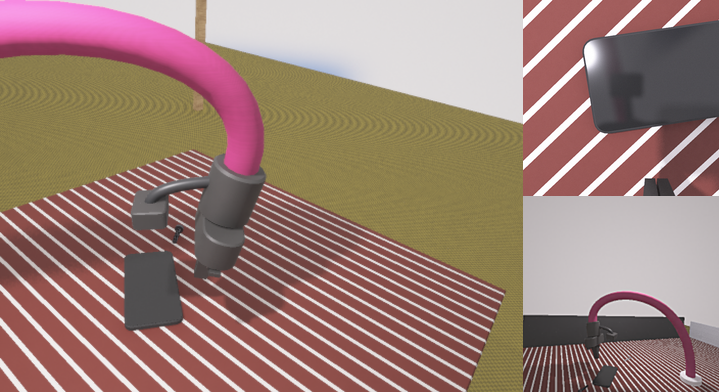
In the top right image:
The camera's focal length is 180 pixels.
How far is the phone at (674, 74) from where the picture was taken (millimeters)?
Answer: around 139 millimeters
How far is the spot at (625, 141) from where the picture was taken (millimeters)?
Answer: around 152 millimeters
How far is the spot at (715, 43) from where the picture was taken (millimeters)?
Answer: around 136 millimeters
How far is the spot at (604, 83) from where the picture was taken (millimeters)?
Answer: around 141 millimeters
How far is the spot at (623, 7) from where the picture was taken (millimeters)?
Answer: around 145 millimeters
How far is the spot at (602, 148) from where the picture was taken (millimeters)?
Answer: around 153 millimeters
